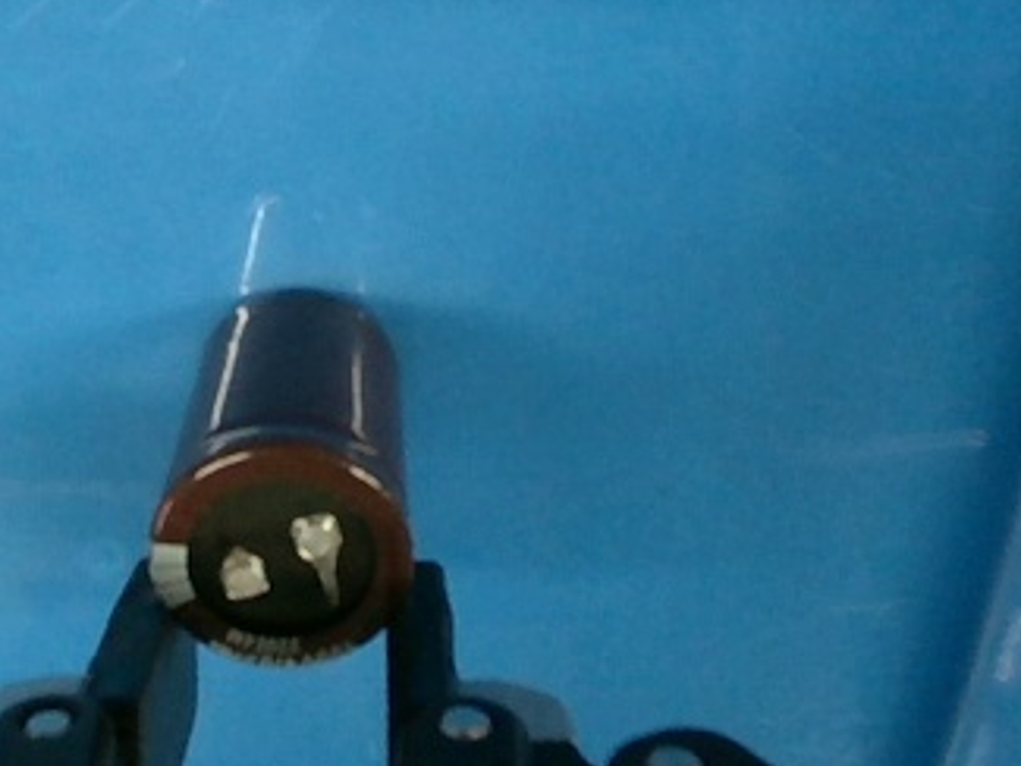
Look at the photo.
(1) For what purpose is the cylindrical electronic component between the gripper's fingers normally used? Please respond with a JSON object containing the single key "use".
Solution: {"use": "storing and releasing electrical charge in a circuit"}
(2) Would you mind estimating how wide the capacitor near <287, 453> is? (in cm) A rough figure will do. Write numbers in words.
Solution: Three centimetres.
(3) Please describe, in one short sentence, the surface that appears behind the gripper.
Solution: The surface is smooth, blue and lightly scratched.
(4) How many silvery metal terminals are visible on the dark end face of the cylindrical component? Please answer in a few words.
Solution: Two metal terminals
